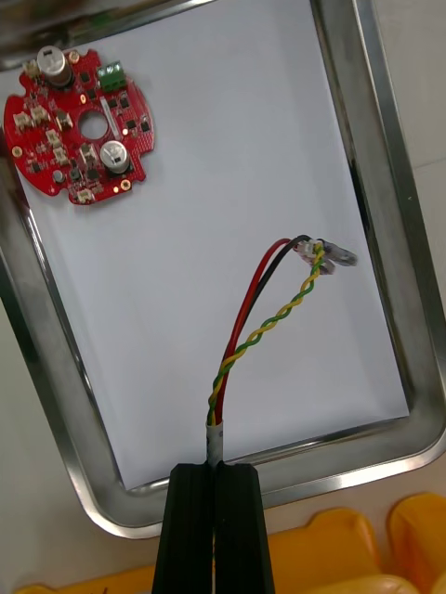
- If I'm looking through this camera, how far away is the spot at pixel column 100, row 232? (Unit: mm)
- 247 mm
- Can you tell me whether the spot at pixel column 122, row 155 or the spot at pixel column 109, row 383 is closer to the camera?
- the spot at pixel column 122, row 155
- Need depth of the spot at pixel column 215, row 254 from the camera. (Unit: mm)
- 247 mm
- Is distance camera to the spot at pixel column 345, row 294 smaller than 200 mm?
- no
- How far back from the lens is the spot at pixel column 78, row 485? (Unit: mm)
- 240 mm
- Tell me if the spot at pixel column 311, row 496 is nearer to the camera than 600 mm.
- yes
